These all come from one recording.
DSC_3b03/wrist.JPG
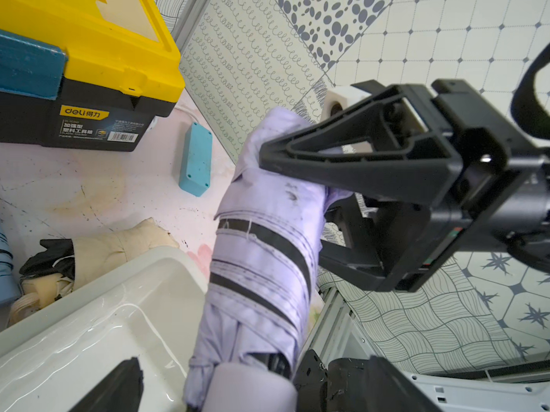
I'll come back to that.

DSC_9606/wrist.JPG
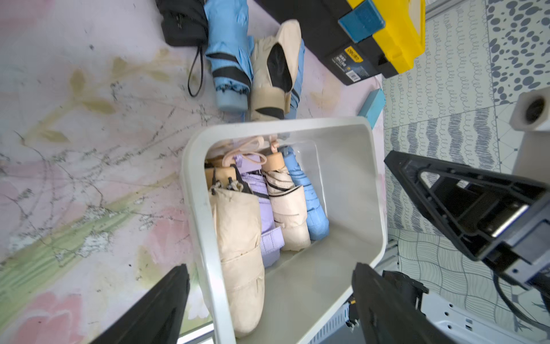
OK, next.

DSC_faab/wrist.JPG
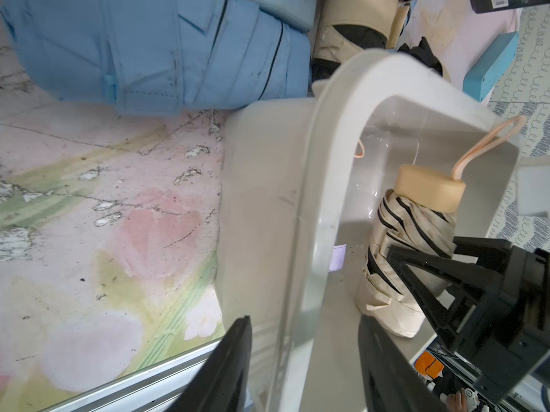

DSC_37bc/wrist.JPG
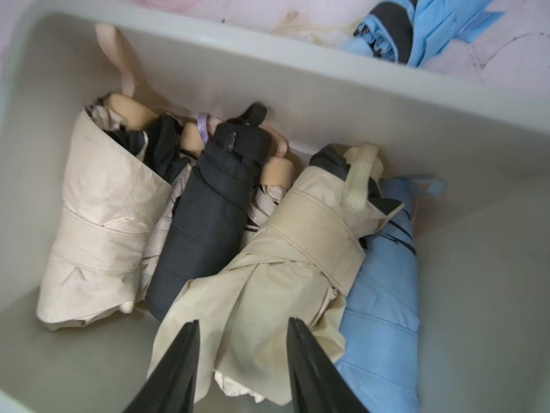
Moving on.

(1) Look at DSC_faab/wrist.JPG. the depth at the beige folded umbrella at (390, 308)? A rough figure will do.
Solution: 23 cm, roughly.
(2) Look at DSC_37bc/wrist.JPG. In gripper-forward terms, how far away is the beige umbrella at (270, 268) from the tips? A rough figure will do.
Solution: 4 cm from the fingertips.
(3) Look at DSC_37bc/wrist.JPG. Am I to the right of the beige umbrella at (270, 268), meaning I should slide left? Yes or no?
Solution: No
